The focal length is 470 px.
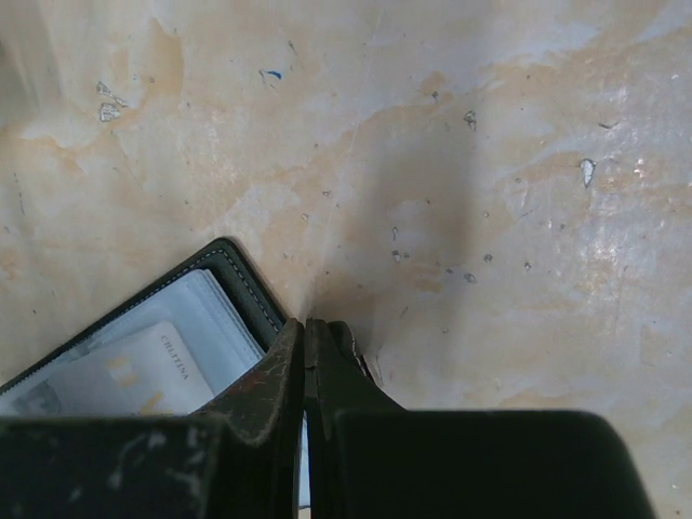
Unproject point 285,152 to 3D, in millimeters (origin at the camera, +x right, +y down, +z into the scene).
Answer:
(-17, -31, 134)

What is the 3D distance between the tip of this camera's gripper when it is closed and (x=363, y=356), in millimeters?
21

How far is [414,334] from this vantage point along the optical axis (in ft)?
0.473

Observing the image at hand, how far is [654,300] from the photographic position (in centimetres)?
12.2

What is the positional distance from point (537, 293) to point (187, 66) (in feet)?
0.386

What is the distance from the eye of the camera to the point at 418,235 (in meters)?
0.133

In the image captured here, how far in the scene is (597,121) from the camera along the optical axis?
0.112 m

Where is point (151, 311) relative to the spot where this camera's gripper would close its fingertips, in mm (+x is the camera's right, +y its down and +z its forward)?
(-58, -2, 17)

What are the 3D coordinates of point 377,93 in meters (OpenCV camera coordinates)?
(0.008, -0.043, 0.122)

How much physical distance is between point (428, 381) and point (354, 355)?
0.025 metres

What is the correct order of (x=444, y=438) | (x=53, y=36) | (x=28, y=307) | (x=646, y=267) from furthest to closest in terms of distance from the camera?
1. (x=28, y=307)
2. (x=53, y=36)
3. (x=646, y=267)
4. (x=444, y=438)

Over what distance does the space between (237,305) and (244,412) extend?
8.2 cm

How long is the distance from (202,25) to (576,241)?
0.380 ft

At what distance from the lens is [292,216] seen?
0.141 metres

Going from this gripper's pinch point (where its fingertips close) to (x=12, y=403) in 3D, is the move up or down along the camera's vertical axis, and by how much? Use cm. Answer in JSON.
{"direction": "down", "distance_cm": 4.4}

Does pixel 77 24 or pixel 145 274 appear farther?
pixel 145 274

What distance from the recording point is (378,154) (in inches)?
5.01

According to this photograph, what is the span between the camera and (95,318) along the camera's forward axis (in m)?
0.179

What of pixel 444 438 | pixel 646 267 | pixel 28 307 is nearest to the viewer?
pixel 444 438

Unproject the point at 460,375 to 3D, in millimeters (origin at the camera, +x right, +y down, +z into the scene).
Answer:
(35, 36, 145)

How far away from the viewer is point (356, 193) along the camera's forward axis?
133 millimetres

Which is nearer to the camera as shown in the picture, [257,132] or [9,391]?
[257,132]

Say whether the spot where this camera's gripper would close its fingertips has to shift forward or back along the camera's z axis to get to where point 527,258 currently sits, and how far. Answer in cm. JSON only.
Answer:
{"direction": "back", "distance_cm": 2.1}

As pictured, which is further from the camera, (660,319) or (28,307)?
(28,307)

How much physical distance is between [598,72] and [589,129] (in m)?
0.012

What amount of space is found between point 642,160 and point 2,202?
20.9 centimetres

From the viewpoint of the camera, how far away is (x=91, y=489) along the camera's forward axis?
0.029 metres
